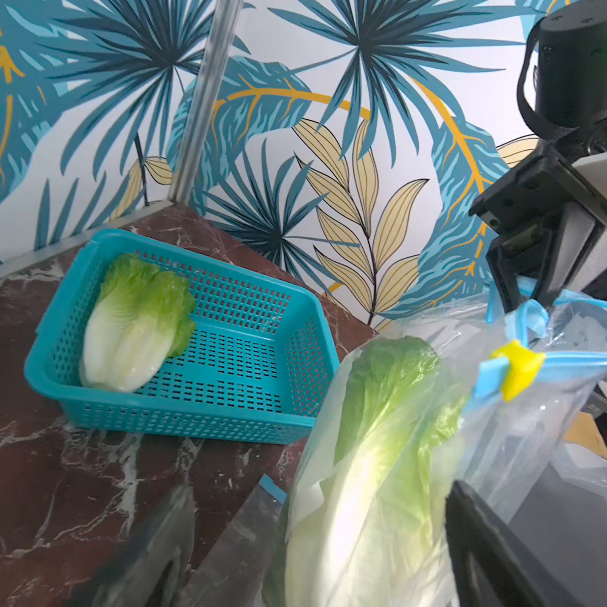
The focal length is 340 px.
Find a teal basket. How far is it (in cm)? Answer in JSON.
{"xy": [244, 388], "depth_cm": 52.6}
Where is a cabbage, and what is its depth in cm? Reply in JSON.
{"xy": [139, 330], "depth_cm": 40.4}
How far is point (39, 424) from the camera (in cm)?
36.6
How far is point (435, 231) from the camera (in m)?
0.760
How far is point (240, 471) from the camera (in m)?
0.437
